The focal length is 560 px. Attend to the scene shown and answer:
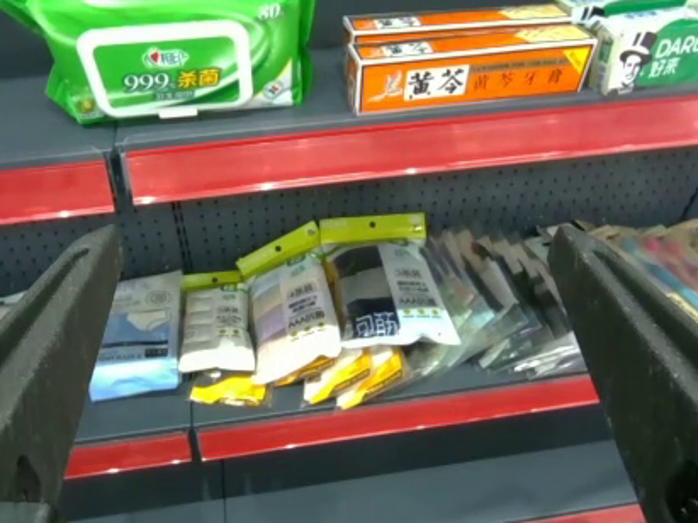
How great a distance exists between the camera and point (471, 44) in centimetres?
43.5

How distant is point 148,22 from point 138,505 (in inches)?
34.43

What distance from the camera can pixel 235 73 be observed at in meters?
0.401

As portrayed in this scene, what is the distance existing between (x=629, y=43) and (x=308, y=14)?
9.83 inches

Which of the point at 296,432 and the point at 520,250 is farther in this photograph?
the point at 520,250

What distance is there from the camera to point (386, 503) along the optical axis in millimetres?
1022

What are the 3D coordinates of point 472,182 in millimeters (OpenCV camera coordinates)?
(182, -119, 879)

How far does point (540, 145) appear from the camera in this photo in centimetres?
47.2

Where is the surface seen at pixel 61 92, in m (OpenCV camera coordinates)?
(-0.231, -0.136, 0.429)

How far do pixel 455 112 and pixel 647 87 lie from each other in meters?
0.171

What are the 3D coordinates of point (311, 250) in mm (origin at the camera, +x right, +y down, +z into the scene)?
(-58, -15, 810)

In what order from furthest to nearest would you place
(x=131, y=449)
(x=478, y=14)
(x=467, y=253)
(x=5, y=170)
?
(x=467, y=253) → (x=131, y=449) → (x=478, y=14) → (x=5, y=170)

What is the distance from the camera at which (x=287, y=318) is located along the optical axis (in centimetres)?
74.1

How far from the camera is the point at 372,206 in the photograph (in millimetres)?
847

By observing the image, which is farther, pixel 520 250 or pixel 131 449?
pixel 520 250

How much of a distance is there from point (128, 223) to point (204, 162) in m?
0.400

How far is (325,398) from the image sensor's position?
71.4 centimetres

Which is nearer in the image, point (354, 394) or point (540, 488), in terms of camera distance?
point (354, 394)

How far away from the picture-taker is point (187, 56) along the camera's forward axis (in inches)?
14.99

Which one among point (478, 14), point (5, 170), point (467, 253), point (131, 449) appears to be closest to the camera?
point (5, 170)

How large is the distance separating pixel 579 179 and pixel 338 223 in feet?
1.304

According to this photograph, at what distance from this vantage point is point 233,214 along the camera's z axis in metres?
0.801

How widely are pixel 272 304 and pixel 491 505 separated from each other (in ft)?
1.917
